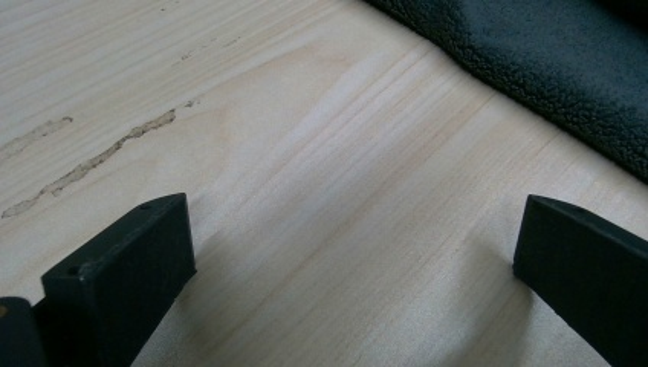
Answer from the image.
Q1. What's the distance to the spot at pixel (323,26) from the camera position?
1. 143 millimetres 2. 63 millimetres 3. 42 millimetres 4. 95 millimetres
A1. 1

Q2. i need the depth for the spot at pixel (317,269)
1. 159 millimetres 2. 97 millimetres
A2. 2

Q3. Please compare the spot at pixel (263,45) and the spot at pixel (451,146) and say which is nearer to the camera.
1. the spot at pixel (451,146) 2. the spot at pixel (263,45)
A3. 1

